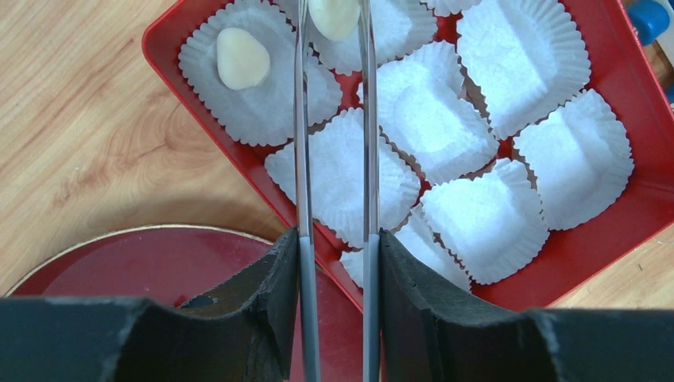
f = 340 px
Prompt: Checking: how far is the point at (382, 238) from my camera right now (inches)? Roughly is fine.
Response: 5 inches

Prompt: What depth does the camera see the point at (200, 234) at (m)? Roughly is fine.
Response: 0.24 meters

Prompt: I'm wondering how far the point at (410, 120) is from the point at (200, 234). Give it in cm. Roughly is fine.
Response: 16 centimeters

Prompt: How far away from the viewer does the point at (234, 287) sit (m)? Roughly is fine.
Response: 0.08 meters

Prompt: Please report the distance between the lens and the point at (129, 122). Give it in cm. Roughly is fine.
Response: 22 centimeters

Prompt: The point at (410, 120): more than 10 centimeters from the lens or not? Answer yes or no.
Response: yes

